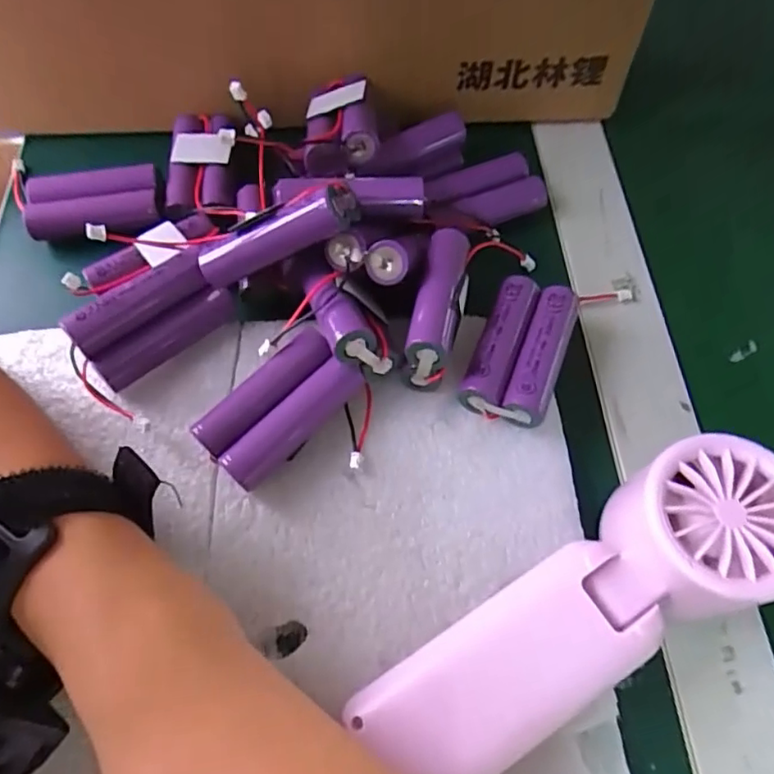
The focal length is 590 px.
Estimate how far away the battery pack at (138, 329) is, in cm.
26.0
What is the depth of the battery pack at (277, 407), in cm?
24.5
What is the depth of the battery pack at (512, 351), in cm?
25.9
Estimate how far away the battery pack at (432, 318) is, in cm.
25.7
